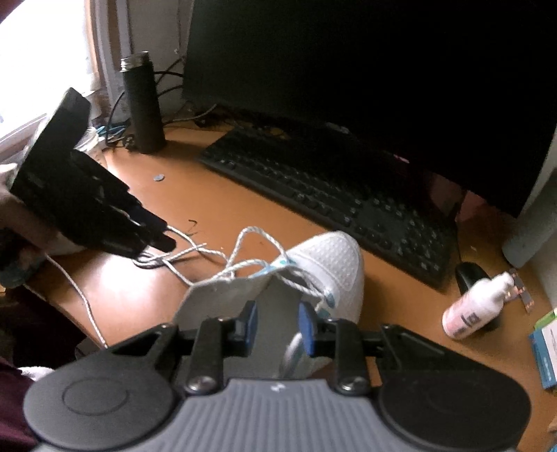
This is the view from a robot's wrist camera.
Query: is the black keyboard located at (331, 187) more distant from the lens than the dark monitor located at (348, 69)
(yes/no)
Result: Yes
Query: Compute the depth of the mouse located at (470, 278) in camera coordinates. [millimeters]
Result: It's 281 mm away.
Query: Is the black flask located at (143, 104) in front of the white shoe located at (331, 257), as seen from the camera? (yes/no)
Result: No
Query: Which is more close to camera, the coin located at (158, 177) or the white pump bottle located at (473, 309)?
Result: Pretty sure it's the white pump bottle.
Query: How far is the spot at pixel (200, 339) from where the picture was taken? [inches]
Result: The depth is 3.1 in.
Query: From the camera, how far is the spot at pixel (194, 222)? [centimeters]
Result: 35.1 cm.
